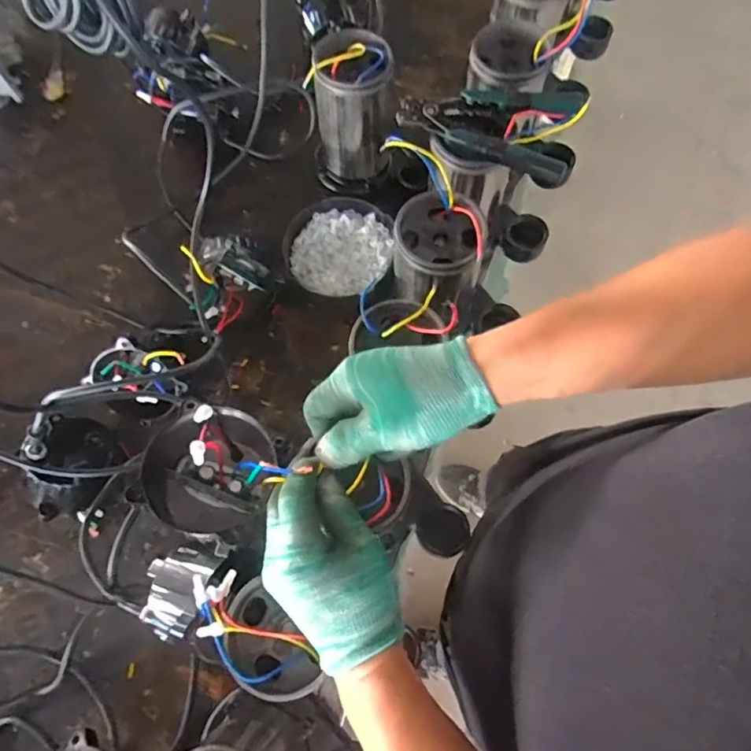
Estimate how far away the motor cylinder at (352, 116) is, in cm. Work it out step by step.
Endpoints: (349, 28), (362, 183)
Physical size: about 19.7 cm
Apparent size = sqrt((362 - 349)^2 + (183 - 28)^2) = 156 px
Focal length: about 530 px
Depth = focal length * physical size / apparent size = 530 * 19.7 / 156 = 66.9 cm
